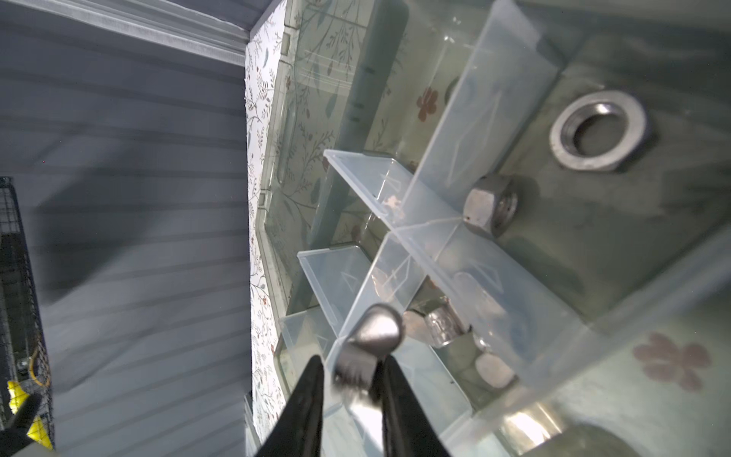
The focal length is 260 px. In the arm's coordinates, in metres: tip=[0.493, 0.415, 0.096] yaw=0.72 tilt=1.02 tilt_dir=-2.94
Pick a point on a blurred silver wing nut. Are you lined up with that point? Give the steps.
Blurred silver wing nut: at (367, 340)
Where the gripper would land, going straight down: (349, 369)
Gap right in the picture ≈ 0.004 m
Gap up in the picture ≈ 0.010 m
Picture right, in the arm's axes = (cos(yaw), sin(yaw)) = (cos(0.72), sin(0.72)) = (0.752, 0.659)
Picture up, in the arm's axes = (-sin(yaw), cos(yaw)) = (-0.659, 0.752)
Move = gap right × picture right + gap up × picture up = 0.004 × (0.752, 0.659) + 0.010 × (-0.659, 0.752) = (-0.004, 0.010) m
Target = tip + move = (0.493, 0.415) + (-0.004, 0.010) = (0.489, 0.425) m
Distance to move = √((-0.004)² + 0.010²) = 0.011 m
Lined up (within 0.02 m)? 0.011 < 0.02, so yes
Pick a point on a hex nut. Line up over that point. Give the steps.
Hex nut: at (490, 206)
Where the gripper would land, going straight down: (349, 369)
Gap right in the picture ≈ 0.025 m
Gap up in the picture ≈ 0.057 m
Picture right, in the arm's axes = (cos(yaw), sin(yaw)) = (cos(0.72), sin(0.72)) = (0.752, 0.659)
Picture up, in the arm's axes = (-sin(yaw), cos(yaw)) = (-0.659, 0.752)
Move = gap right × picture right + gap up × picture up = 0.025 × (0.752, 0.659) + 0.057 × (-0.659, 0.752) = (-0.019, 0.059) m
Target = tip + move = (0.493, 0.415) + (-0.019, 0.059) = (0.474, 0.474) m
Distance to move = √((-0.019)² + 0.059²) = 0.062 m
Already lined up (within 0.02 m)? 0.062 ≥ 0.02, so no
